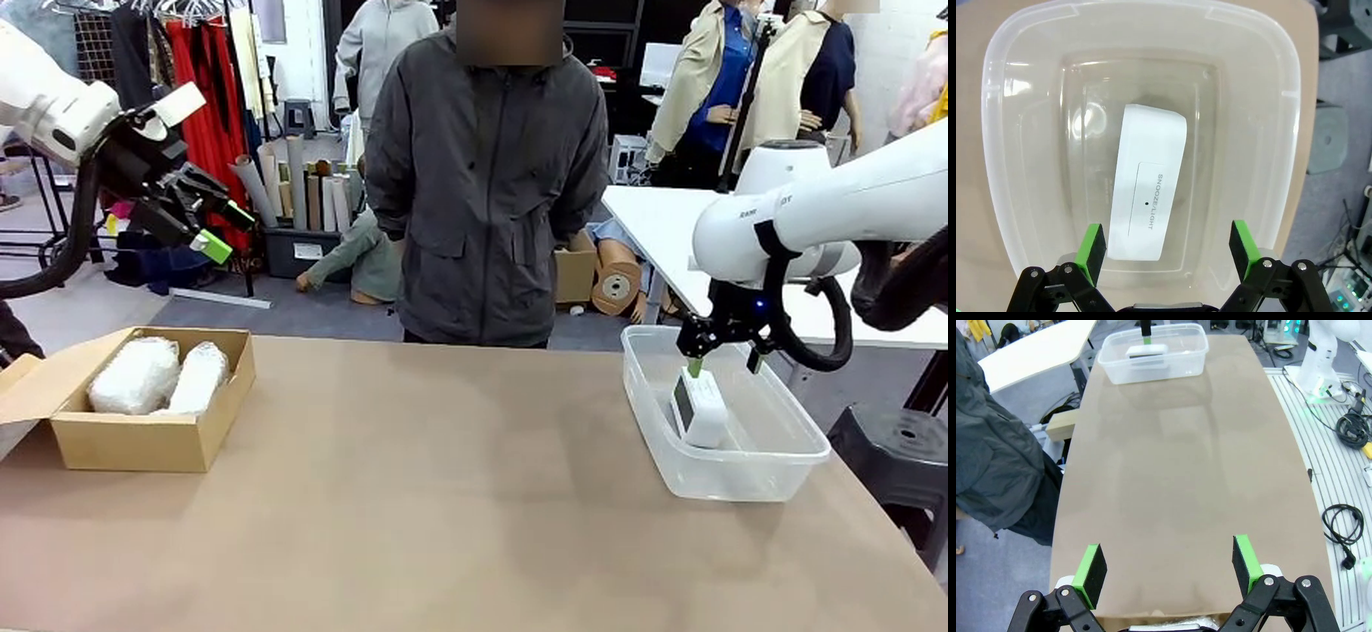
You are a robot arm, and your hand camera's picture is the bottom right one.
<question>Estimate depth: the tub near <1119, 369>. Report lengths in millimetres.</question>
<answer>Depth: 633 millimetres.</answer>
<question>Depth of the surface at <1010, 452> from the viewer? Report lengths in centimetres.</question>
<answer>I'd estimate 55.7 centimetres.</answer>
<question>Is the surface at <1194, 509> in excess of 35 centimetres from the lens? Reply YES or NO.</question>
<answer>YES</answer>
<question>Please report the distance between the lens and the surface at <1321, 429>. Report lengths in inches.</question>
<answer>I'd say 27.7 inches.</answer>
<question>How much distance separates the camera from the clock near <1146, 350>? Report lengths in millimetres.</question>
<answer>Roughly 599 millimetres.</answer>
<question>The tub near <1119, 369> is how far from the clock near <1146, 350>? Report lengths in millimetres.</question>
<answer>About 96 millimetres, straight-line.</answer>
